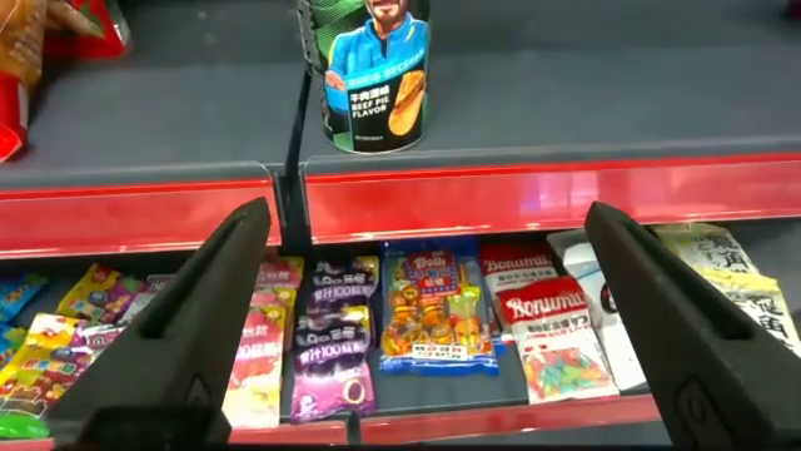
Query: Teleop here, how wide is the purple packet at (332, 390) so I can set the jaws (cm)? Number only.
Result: 10
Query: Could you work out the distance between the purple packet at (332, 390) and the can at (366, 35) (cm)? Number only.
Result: 46
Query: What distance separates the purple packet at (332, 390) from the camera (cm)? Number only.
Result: 54
